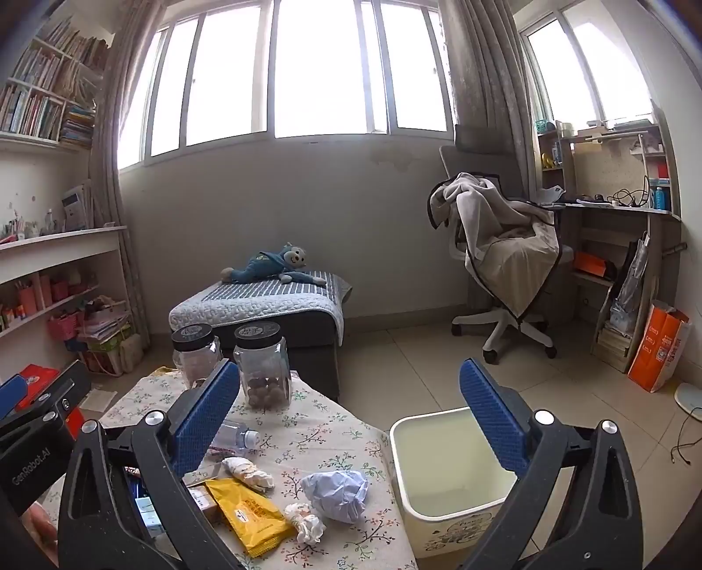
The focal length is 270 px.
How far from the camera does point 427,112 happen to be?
1274 millimetres

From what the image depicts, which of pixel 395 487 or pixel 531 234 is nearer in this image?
pixel 395 487

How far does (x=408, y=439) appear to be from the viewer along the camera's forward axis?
17.16 inches

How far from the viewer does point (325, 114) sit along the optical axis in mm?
1224

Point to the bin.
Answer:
(443, 522)

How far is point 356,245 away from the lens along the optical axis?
4.458ft

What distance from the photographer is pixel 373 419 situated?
78.7 cm

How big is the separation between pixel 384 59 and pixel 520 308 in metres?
1.469

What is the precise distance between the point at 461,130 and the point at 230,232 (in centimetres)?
132.2

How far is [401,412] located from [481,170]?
1210 mm

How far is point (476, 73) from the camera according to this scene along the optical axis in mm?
1068

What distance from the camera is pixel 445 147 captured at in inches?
48.29

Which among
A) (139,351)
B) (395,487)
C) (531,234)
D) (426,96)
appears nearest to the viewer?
(395,487)

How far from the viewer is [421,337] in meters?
1.336

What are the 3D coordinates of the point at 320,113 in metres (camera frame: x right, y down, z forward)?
(-0.164, -0.917, 1.219)

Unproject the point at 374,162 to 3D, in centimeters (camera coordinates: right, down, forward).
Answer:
(11.9, -63.6, 127.6)

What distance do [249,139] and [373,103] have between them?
2.269 feet

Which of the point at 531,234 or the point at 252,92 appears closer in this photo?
the point at 531,234
